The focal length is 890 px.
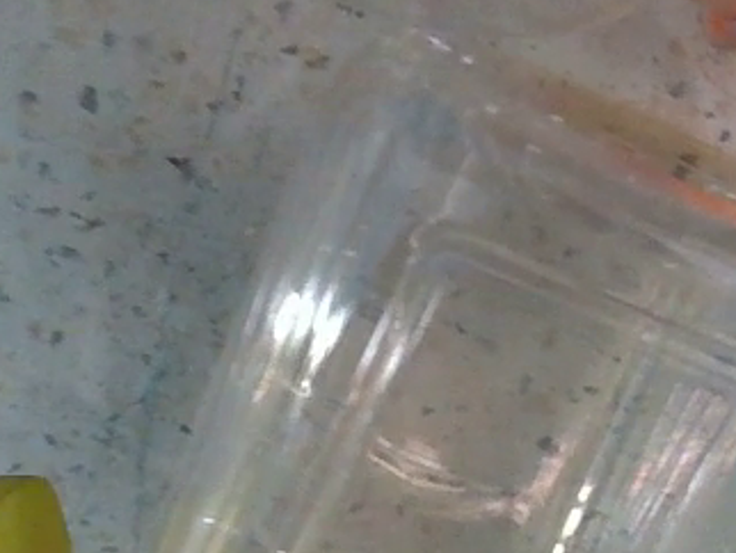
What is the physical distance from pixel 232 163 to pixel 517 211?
0.04 meters

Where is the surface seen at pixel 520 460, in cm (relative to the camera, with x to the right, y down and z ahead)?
(2.2, 2.6, 12.9)

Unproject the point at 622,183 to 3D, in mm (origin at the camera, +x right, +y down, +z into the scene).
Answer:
(34, -12, 114)

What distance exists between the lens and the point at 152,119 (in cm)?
12.5

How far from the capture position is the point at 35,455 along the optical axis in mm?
145

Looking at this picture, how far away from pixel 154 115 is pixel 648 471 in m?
0.09

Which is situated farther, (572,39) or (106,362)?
(106,362)

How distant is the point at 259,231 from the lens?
0.13 metres

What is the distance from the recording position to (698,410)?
0.12 meters

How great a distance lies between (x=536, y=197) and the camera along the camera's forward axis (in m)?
0.12

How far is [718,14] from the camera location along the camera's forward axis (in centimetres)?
8.4

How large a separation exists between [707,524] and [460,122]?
6.8 cm

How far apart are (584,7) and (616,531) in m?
0.08

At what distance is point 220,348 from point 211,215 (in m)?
0.02

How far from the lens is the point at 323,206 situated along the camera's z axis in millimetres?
124

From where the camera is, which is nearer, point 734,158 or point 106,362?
point 734,158

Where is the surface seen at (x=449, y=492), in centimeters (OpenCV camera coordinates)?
(1.2, 3.1, 13.3)

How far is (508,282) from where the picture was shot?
12.2 cm

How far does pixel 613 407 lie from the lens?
0.406 ft

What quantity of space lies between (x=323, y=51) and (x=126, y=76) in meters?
0.03
